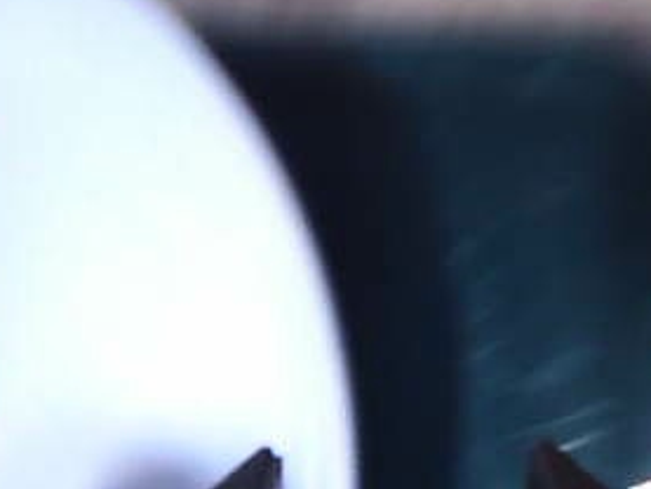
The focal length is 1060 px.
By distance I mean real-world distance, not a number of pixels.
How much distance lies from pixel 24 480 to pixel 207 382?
0.060m

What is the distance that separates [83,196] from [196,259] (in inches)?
1.25

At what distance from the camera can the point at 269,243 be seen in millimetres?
189

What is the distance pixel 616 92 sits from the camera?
0.165m

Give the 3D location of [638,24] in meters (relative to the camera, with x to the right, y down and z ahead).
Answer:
(0.049, -0.035, 0.163)

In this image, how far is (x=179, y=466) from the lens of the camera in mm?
214

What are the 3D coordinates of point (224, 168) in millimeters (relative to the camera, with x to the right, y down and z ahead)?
(-18, -14, 192)

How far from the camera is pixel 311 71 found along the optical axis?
196 millimetres

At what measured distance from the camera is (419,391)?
18.8 cm

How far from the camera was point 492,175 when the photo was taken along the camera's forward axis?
0.582 ft

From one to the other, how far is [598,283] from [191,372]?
0.271 ft

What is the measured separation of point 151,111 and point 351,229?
43 mm

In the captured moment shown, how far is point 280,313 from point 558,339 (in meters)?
0.049

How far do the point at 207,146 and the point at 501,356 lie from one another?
0.212 ft

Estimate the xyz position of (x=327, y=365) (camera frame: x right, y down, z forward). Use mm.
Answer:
(0, 20, 172)

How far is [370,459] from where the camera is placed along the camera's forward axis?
19.4 centimetres

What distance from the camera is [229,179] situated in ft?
0.631

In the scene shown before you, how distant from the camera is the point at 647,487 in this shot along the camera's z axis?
16.6cm
